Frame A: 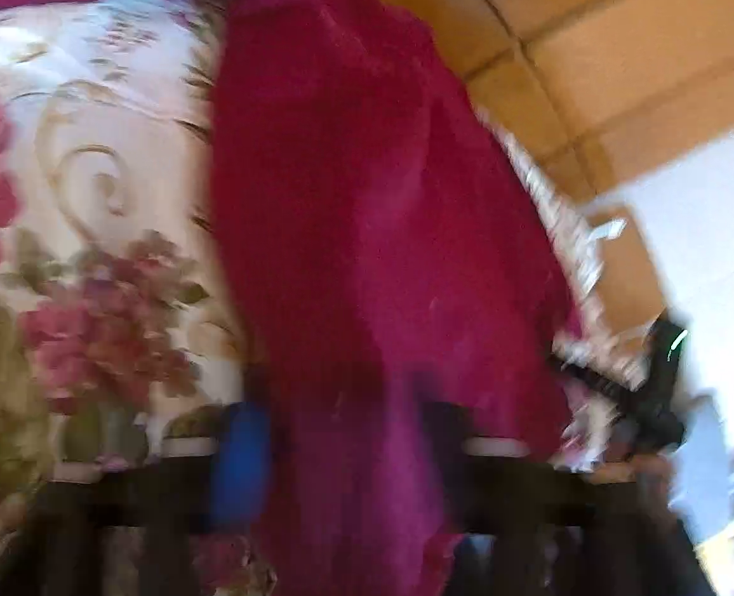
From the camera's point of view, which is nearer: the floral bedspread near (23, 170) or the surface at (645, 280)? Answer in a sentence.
From the camera's viewpoint, the closer of the floral bedspread near (23, 170) and the surface at (645, 280) is the floral bedspread near (23, 170).

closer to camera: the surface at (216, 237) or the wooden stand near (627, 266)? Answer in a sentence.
Of the two, the surface at (216, 237) and the wooden stand near (627, 266), the one nearest the camera is the surface at (216, 237).

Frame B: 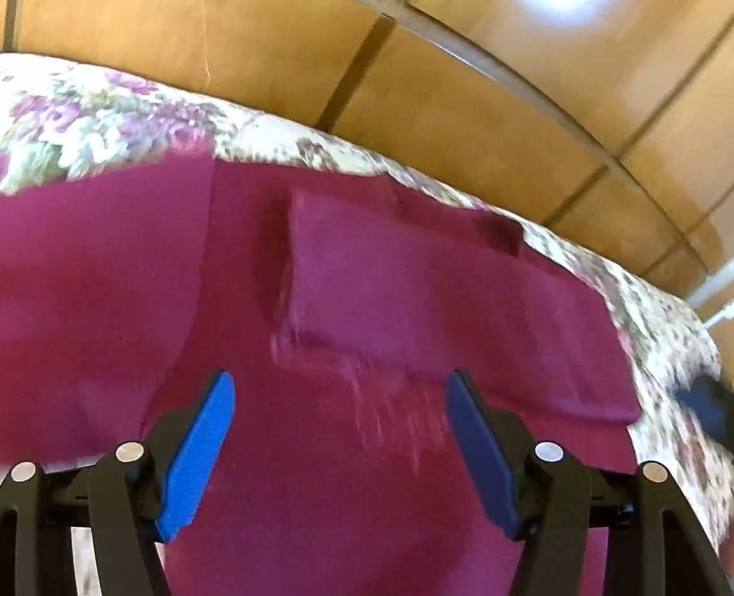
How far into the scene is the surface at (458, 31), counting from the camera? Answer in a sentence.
In camera coordinates, the surface at (458, 31) has a depth of 28.3cm.

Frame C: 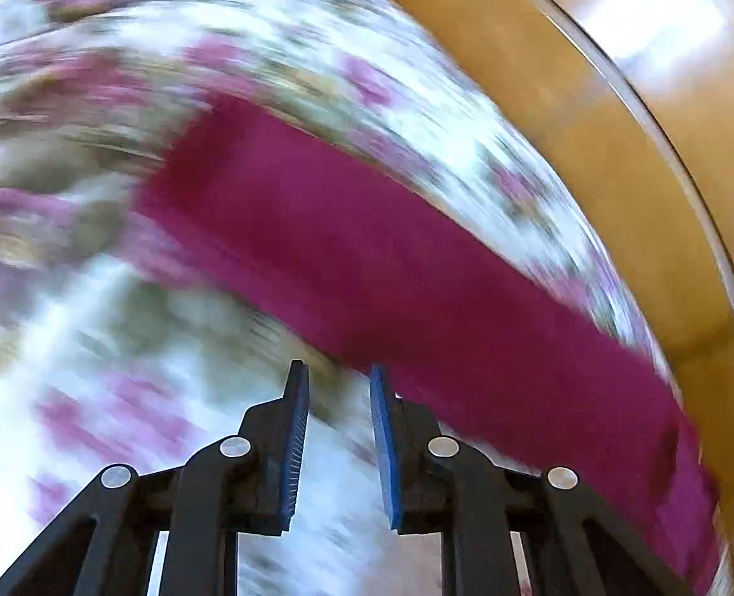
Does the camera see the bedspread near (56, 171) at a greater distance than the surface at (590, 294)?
No

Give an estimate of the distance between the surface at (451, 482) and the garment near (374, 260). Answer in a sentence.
The real-world distance between the surface at (451, 482) and the garment near (374, 260) is approximately 12.3cm.

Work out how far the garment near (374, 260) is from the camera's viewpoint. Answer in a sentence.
The garment near (374, 260) is at a depth of 17.9cm.

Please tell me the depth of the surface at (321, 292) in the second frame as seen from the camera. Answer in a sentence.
The depth of the surface at (321, 292) in the second frame is 20.6cm.

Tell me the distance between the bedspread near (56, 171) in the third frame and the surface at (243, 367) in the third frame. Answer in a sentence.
The distance separating the bedspread near (56, 171) in the third frame and the surface at (243, 367) in the third frame is roughly 11.2cm.

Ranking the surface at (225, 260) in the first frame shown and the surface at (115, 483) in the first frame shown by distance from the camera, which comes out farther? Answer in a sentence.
Of the pair the surface at (225, 260) in the first frame shown and the surface at (115, 483) in the first frame shown, the one farther out is the surface at (225, 260) in the first frame shown.

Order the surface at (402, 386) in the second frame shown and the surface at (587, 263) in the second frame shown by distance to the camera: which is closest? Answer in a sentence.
Looking at the surface at (402, 386) in the second frame shown and the surface at (587, 263) in the second frame shown, the camera sits closer to the surface at (402, 386) in the second frame shown.

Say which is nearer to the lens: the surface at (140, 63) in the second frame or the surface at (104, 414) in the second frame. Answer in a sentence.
Of the surface at (140, 63) in the second frame and the surface at (104, 414) in the second frame, the camera is closer to the surface at (104, 414) in the second frame.

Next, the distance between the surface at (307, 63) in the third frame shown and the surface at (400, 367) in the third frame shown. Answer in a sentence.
The real-world distance between the surface at (307, 63) in the third frame shown and the surface at (400, 367) in the third frame shown is approximately 20.8cm.

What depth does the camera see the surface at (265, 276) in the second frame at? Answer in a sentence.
The camera sees the surface at (265, 276) in the second frame at a depth of 20.3cm.

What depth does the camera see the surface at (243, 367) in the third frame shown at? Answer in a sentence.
The range from the camera to the surface at (243, 367) in the third frame shown is 13.3cm.

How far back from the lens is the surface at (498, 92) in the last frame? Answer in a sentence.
The z-distance from the camera to the surface at (498, 92) in the last frame is 42.9cm.

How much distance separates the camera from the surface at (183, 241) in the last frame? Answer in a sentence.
The distance between the lens and the surface at (183, 241) in the last frame is 13.8cm.

